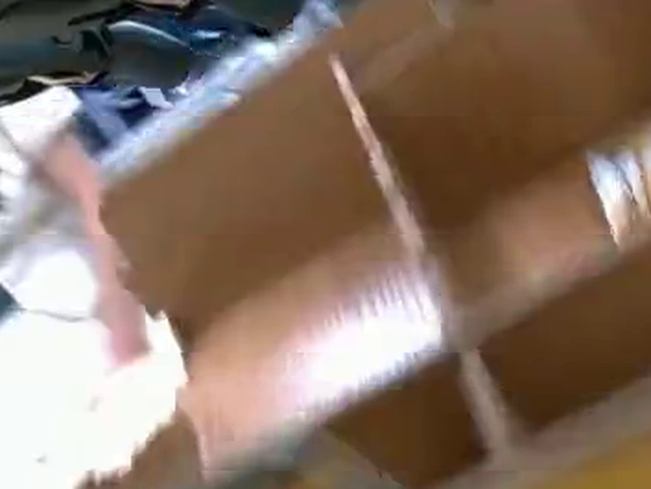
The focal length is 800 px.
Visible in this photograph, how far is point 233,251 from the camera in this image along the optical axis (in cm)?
27.0

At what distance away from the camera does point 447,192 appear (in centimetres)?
24.4

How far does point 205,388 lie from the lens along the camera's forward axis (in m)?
0.252

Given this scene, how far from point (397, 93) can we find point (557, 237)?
2.42 inches

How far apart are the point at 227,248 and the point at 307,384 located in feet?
0.210

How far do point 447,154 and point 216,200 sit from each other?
77 mm

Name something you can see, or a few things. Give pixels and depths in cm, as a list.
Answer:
- cardboard box (532, 202): 23.5 cm

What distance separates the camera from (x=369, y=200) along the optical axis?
265mm

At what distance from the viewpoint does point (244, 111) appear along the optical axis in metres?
0.256

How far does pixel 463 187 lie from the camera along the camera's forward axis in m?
0.243

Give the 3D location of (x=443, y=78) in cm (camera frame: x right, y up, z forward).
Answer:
(3.3, 4.7, 23.3)

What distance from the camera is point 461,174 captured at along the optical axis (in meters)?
0.242

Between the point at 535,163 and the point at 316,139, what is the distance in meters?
0.069

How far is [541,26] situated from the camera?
229 mm

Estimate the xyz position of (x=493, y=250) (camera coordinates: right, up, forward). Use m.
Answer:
(0.048, -0.002, 0.229)
